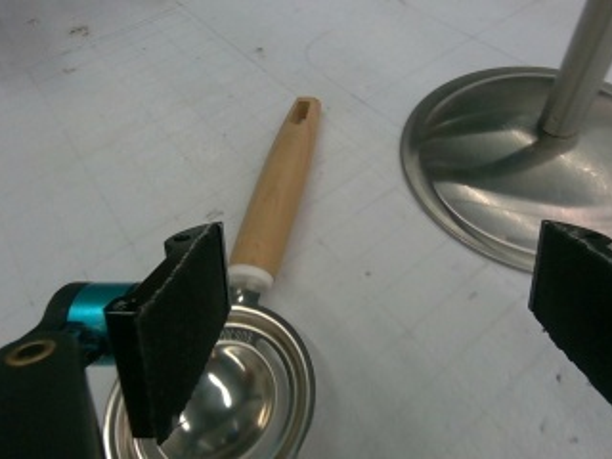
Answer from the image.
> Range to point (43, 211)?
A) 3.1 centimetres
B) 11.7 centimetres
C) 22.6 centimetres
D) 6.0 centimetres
C
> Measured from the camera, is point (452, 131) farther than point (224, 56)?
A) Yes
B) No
B
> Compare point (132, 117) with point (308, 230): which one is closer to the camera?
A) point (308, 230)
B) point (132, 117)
A
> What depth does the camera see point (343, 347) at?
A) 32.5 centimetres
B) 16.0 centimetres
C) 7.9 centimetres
B
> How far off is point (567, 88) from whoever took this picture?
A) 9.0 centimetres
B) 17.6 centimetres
B
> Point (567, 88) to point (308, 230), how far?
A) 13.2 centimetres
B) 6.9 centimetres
A
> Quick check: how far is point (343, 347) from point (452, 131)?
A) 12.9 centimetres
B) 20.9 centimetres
A
